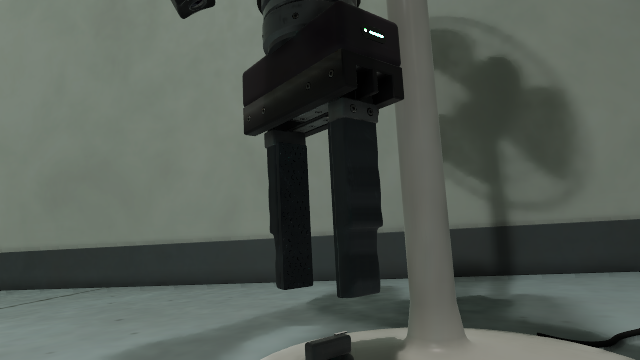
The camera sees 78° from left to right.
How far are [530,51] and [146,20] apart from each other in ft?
3.775

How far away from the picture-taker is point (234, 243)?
1124 mm

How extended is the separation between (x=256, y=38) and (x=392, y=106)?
0.463 meters

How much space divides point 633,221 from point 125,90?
1448 millimetres

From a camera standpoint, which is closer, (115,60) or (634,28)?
(634,28)

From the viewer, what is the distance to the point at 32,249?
126.9cm

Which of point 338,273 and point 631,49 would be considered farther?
point 631,49

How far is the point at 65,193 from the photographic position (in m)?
1.269

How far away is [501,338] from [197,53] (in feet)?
3.843

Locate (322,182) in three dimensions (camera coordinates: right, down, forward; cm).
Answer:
(0.7, 0.7, 110.2)

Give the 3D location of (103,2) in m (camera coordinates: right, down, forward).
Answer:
(-0.724, -0.593, 1.329)

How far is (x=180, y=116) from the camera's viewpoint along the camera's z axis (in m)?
1.218

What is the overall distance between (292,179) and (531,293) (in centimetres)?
62.4

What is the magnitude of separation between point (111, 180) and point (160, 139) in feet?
0.671

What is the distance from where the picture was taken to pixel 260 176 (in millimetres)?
1141

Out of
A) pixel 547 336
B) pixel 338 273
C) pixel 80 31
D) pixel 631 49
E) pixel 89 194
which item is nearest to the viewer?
pixel 338 273

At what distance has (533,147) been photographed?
3.288 ft

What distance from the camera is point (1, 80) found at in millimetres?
1378

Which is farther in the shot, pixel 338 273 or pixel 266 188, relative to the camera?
pixel 266 188

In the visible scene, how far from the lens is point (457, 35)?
1075 mm

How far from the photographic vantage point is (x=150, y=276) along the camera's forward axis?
3.822ft

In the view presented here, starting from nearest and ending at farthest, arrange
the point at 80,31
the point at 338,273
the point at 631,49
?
1. the point at 338,273
2. the point at 631,49
3. the point at 80,31

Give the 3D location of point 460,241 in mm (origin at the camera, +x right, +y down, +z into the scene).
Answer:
(354, 155, 1003)
